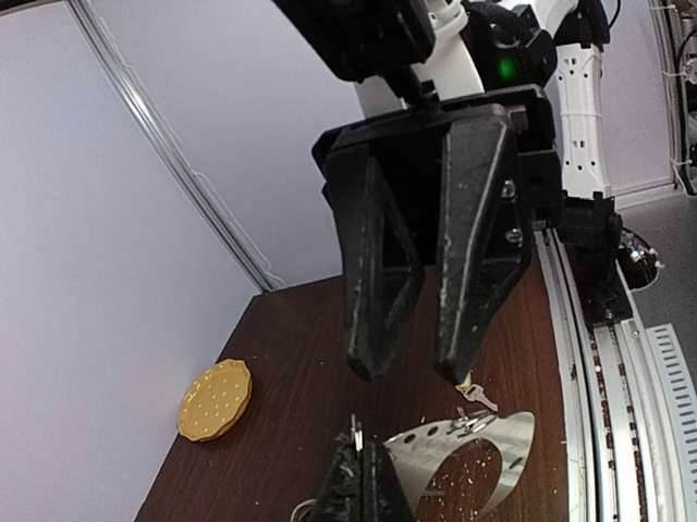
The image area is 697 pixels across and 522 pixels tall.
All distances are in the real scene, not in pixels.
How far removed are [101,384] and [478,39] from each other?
743mm

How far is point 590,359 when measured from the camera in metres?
0.39

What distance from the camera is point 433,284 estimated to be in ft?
2.12

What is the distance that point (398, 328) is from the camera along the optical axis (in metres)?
0.13

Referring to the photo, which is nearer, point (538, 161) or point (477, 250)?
point (477, 250)

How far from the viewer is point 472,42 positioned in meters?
0.19

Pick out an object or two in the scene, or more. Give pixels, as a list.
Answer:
- keyring (477,395)

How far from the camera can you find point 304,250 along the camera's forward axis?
2.920ft

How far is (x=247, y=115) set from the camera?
2.224 ft

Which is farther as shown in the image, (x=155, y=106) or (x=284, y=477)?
(x=155, y=106)

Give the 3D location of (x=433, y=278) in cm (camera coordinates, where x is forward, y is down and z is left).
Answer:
(66.1, 1.4, -13.7)

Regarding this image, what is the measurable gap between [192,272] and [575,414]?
0.79 meters

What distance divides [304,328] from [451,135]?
2.139ft

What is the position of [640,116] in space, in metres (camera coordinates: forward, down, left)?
(0.473, -0.272, -0.495)

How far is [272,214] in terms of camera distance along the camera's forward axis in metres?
0.84

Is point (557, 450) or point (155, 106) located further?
point (155, 106)

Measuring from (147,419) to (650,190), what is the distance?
1.07 meters

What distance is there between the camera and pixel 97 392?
0.53 metres
